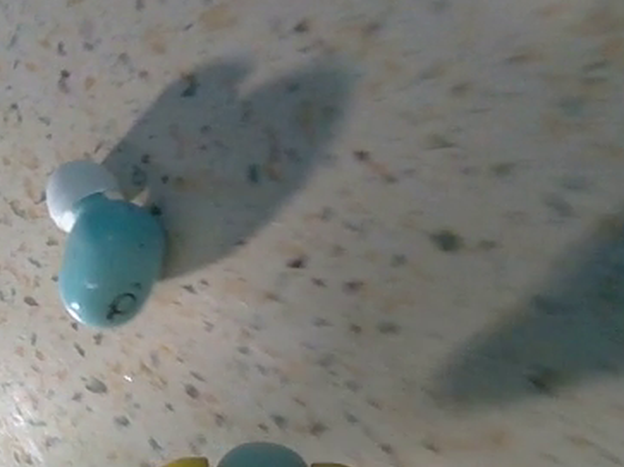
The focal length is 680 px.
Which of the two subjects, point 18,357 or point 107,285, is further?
point 18,357

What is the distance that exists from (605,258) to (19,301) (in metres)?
0.10

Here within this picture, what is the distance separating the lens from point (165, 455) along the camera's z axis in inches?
4.77

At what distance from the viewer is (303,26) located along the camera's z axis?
0.323ft

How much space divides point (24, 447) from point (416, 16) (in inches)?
4.36

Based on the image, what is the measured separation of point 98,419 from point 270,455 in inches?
1.85

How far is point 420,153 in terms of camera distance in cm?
9.7

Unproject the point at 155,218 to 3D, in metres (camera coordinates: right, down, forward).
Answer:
(-0.027, -0.002, 0.112)

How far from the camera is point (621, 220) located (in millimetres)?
91

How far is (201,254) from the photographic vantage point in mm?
111

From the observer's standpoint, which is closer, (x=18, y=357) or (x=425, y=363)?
(x=425, y=363)

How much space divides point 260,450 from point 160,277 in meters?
0.04

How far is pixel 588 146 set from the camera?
0.09 m

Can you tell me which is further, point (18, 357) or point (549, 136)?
point (18, 357)

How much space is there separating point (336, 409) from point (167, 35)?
0.07 metres

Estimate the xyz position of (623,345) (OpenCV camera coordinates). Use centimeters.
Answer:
(4.2, 1.5, 9.4)

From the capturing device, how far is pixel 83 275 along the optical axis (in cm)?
10.2

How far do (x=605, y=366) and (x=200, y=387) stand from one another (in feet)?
0.21

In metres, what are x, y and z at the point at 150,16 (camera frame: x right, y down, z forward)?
(-0.026, -0.034, 0.105)

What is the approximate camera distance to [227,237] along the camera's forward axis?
0.357 ft

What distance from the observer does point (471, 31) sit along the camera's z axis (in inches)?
3.61
